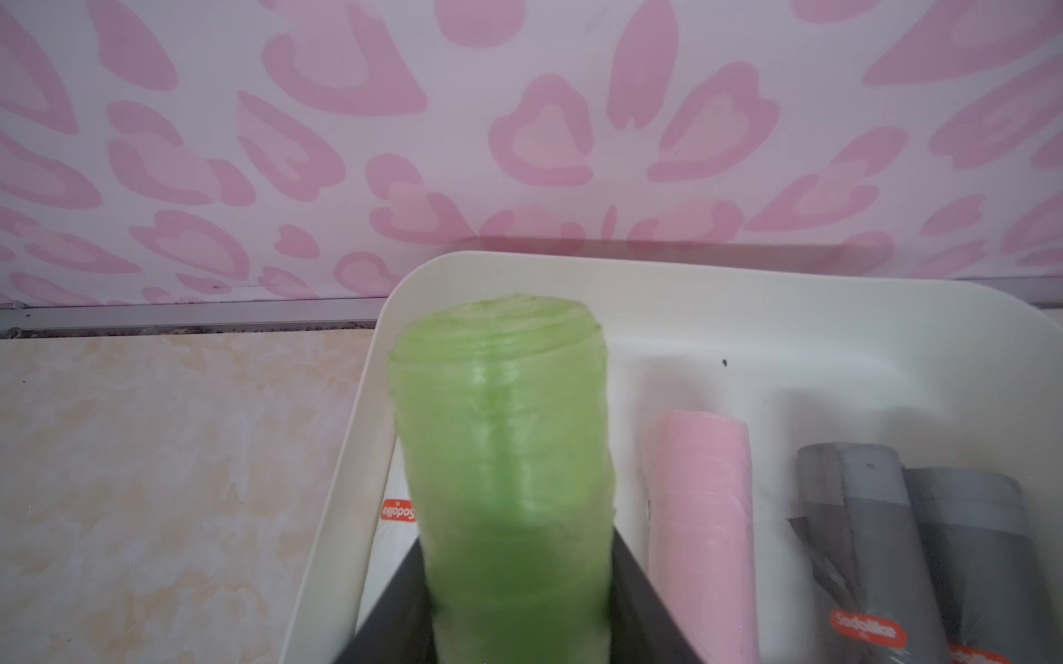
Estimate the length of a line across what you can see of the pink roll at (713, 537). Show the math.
Real span ≈ 5.2 cm
Edges: (648, 540), (752, 536)
Span in the image = sqrt((752 - 648)^2 + (540 - 536)^2) = 104 px
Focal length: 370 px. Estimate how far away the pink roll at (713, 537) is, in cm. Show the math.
Distance from the camera = focal length * real span / span in the image = 370 * 5.2 / 104 = 18.5 cm
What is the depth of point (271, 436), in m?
0.269
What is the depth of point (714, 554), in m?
0.183
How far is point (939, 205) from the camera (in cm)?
23.3
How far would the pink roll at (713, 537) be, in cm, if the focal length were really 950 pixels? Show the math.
Distance from the camera = focal length * real span / span in the image = 950 * 5.2 / 104 = 47.5 cm
